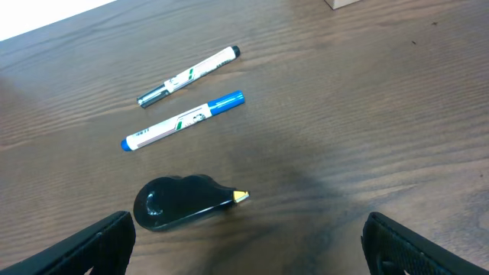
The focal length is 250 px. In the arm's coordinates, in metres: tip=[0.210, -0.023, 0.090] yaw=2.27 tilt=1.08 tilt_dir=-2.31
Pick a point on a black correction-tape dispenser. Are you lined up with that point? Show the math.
Black correction-tape dispenser: at (176, 199)
Where the gripper would land if it went straight down: (276, 264)
Offset right in the picture ≈ -0.078 m
Offset up in the picture ≈ 0.047 m
Picture right, in the arm's axes = (cos(yaw), sin(yaw)) = (cos(2.27), sin(2.27)) = (-0.644, 0.765)
Picture up, in the arm's axes = (-sin(yaw), cos(yaw)) = (-0.765, -0.644)
Move = offset right × picture right + offset up × picture up = -0.078 × (-0.644, 0.765) + 0.047 × (-0.765, -0.644) = (0.014, -0.090) m
Target = tip + move = (0.210, -0.023) + (0.014, -0.090) = (0.224, -0.113) m
Distance to move = √(0.014² + (-0.090)²) = 0.091 m
Lined up (within 0.02 m)? 0.091 ≥ 0.02, so no
